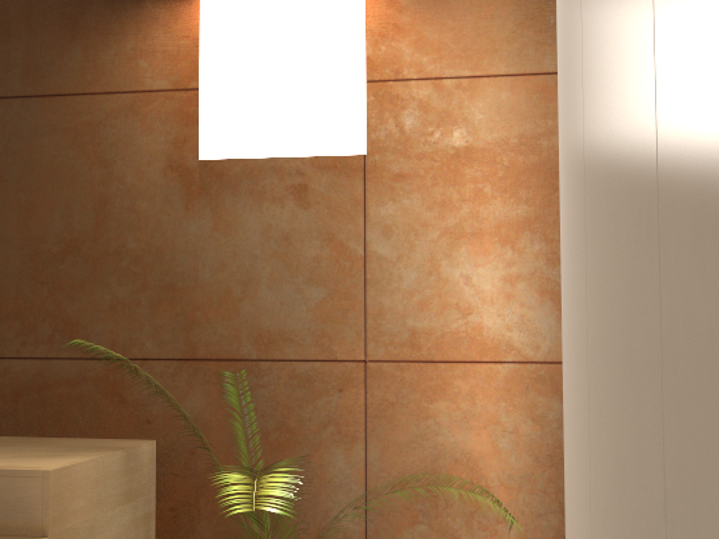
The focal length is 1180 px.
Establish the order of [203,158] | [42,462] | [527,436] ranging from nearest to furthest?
[42,462] < [527,436] < [203,158]

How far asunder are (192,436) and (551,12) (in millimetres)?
1913

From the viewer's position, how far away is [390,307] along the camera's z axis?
4087mm

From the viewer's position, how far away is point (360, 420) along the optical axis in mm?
4076

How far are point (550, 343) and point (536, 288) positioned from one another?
19 centimetres

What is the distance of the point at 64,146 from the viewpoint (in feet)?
14.0

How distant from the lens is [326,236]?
163 inches

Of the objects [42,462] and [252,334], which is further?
[252,334]

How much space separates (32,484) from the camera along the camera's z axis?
10.4 ft

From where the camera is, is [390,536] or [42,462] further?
[390,536]

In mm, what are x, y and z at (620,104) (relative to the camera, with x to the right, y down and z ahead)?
(239, -152, 1117)

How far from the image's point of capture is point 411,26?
13.6ft

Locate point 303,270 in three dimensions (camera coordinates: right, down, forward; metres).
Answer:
(-0.20, 0.00, 4.13)

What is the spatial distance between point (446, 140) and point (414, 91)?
0.21 meters

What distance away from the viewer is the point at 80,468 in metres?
3.41

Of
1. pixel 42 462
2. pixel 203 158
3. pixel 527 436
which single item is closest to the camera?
pixel 42 462

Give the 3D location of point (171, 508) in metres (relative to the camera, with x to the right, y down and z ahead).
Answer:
(-0.66, 0.84, 4.14)

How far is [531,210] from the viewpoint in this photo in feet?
13.3

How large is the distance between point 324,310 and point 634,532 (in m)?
3.08

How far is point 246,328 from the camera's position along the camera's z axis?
4144 mm

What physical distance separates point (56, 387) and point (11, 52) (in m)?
1.26

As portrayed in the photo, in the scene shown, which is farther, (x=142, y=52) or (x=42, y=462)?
(x=142, y=52)

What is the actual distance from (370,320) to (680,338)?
11.0 feet
